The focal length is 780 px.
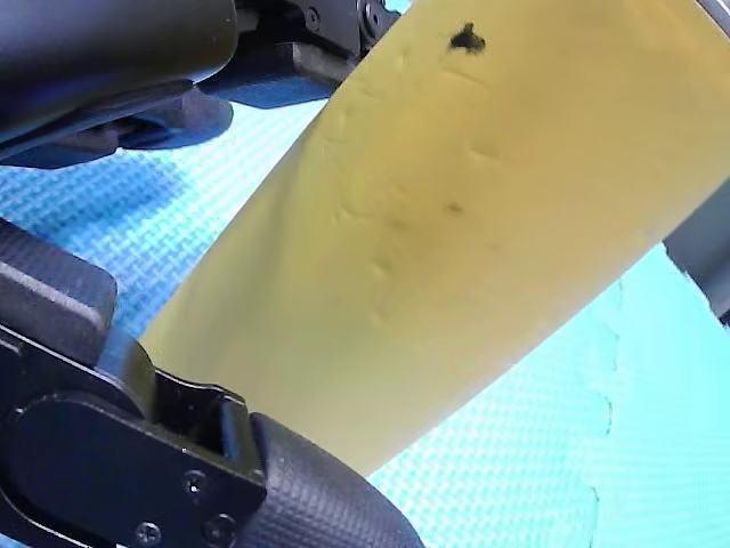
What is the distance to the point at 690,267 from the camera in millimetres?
2170

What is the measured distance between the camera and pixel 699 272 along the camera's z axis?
215.6 centimetres

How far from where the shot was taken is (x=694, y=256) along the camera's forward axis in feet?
7.051
